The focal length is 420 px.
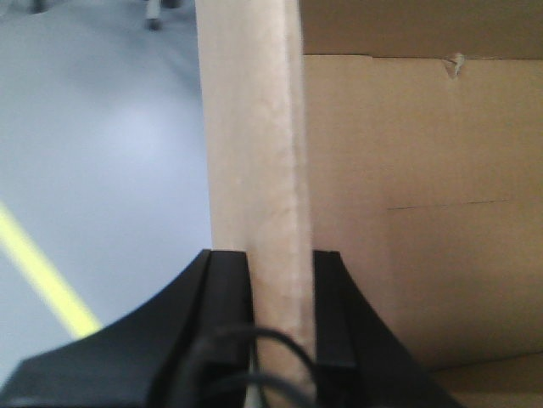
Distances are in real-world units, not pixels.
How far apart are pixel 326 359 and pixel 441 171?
0.314 meters

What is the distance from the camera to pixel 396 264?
33.4cm

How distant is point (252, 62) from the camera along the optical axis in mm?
113

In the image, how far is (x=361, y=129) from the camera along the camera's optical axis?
342 millimetres

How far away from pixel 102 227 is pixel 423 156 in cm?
122.5

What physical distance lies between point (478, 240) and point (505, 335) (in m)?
0.078

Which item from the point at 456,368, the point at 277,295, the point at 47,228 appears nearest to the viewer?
the point at 277,295

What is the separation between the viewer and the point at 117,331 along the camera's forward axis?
0.241 ft

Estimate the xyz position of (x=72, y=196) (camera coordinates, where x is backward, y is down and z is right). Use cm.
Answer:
(-139.8, 3.9, -62.6)

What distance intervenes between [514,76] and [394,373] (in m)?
0.402

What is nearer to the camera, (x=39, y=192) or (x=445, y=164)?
(x=445, y=164)

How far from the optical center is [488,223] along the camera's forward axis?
1.173 ft

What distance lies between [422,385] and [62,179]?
5.020 feet

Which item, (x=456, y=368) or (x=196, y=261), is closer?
(x=196, y=261)

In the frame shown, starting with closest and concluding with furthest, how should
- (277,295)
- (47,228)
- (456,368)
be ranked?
1. (277,295)
2. (456,368)
3. (47,228)

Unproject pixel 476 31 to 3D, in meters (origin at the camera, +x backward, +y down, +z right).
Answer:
(-0.329, -0.120, 0.167)

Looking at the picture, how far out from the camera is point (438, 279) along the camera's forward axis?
1.098ft

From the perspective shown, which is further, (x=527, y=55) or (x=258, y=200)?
(x=527, y=55)

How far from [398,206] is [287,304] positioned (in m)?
0.277

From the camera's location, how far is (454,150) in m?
0.359

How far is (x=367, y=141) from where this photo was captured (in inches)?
13.43

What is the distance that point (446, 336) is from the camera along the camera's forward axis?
328 mm

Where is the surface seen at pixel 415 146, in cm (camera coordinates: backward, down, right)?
(-34.9, -3.2, 12.7)
